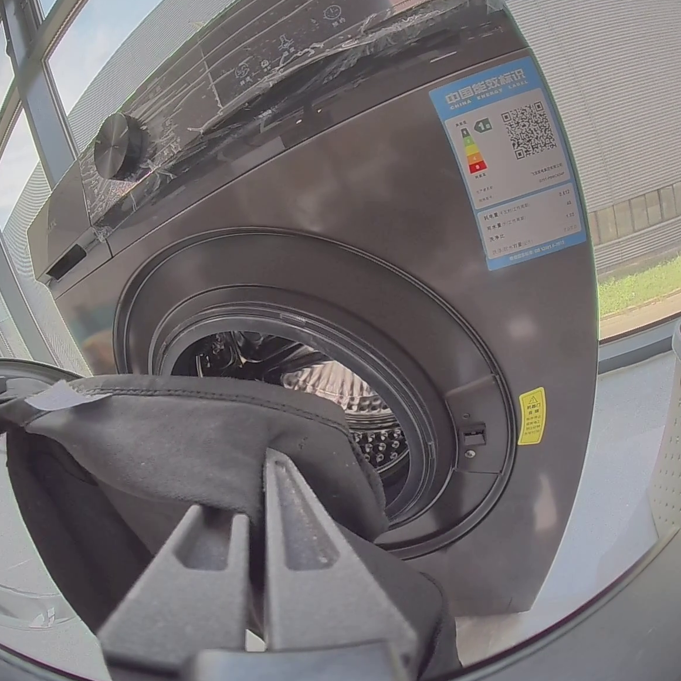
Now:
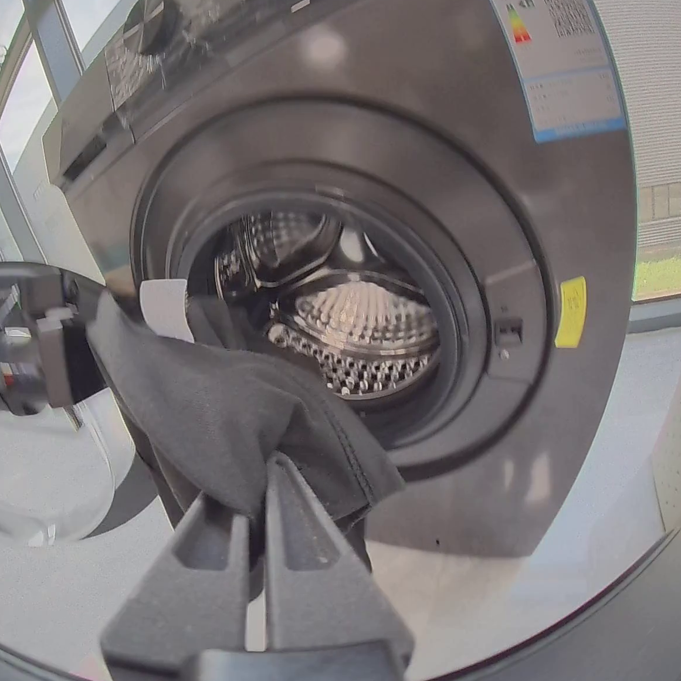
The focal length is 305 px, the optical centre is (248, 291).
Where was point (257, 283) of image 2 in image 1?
[242, 360]
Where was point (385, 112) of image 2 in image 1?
[340, 248]
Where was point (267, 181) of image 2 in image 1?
[235, 304]
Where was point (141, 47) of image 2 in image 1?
[109, 171]
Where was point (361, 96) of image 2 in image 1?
[317, 234]
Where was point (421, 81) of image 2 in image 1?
[374, 219]
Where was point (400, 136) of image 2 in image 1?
[356, 270]
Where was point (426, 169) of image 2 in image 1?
[382, 299]
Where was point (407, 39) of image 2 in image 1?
[360, 176]
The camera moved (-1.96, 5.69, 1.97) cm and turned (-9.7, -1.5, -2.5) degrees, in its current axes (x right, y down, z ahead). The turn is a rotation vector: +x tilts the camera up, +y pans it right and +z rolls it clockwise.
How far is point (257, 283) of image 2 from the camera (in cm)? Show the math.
Same point in image 1: (242, 360)
Lens distortion: small
Corrected for the turn = (242, 360) rotated by (9.7, 1.5, 2.5) degrees = (248, 307)
Shift in y = 307 - 283 = 24 px
Pixels from centre = 307 - 291 = 16 px
Depth = (focal length * move down - pixels from centre * move ahead) / shift = (305 * 5.69 - 16 * 1.97) / 24 = (1735.45 - 31.52) / 24 = 1703.93 / 24 = 71.0 cm
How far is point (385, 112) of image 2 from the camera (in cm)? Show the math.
Same point in image 1: (340, 248)
Lens distortion: too large to triangulate
Depth by eye ~ 16.9 cm
